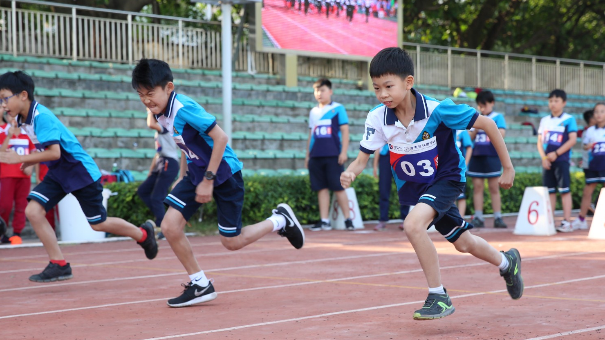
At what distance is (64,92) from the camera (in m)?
13.9

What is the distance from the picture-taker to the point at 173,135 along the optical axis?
17.6 feet

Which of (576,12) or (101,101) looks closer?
(101,101)

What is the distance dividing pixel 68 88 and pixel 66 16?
2371mm

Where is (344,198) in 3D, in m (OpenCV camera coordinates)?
(0.64, 0.44, 11.07)

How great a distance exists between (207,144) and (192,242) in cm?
487

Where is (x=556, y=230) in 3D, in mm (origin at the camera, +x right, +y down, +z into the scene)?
(3753, 891, 10673)

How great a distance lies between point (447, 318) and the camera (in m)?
4.76

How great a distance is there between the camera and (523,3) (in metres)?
31.4

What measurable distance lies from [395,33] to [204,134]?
15.0 m

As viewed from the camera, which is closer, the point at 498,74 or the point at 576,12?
the point at 498,74

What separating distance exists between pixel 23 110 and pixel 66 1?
16854 mm

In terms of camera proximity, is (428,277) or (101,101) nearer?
(428,277)

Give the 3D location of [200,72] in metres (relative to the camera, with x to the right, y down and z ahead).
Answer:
(-2.49, -2.38, 17.49)

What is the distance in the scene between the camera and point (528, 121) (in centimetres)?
2117

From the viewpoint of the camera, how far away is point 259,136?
49.0 ft

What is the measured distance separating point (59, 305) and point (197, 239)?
4.79 metres

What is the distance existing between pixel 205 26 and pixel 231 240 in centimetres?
1472

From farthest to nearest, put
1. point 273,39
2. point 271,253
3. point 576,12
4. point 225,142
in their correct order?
1. point 576,12
2. point 273,39
3. point 271,253
4. point 225,142

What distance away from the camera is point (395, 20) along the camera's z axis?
19.4 metres

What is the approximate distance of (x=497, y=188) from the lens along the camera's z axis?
1082cm

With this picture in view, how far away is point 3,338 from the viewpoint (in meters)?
4.37

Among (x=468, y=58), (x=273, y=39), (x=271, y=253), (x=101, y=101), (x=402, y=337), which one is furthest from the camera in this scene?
(x=468, y=58)
